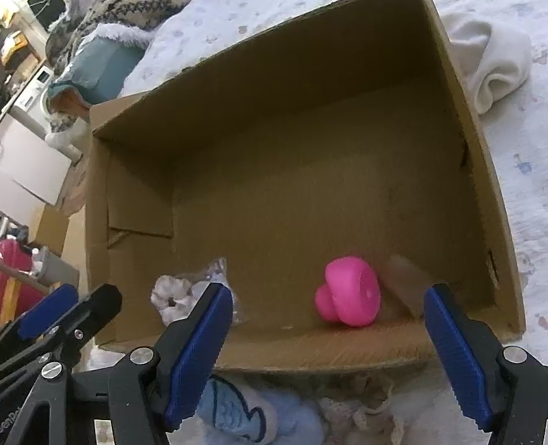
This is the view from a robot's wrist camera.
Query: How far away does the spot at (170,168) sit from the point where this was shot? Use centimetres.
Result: 34cm
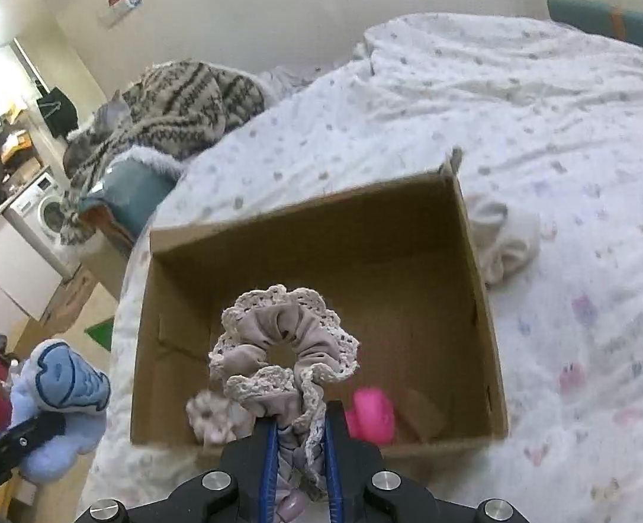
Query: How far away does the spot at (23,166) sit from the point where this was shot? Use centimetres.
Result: 224cm
